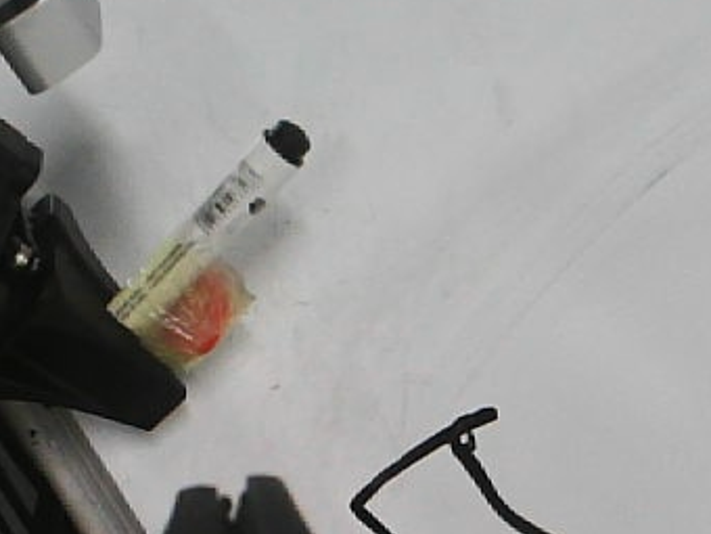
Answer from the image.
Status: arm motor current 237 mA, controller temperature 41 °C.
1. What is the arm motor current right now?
237 mA
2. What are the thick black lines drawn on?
The pale, whitish surface
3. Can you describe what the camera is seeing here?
A black mechanical part on the left holds a marker with a black end, which has yellowish tape and a red-orange patch around it. Behind it is a pale, smooth surface with faint smudges and some thick black lines drawn near the bottom. Other dark and metallic parts show along the left and bottom edges.
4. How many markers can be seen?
One
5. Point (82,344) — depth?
About 31.0 cm.
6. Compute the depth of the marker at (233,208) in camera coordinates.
About 33.9 cm.
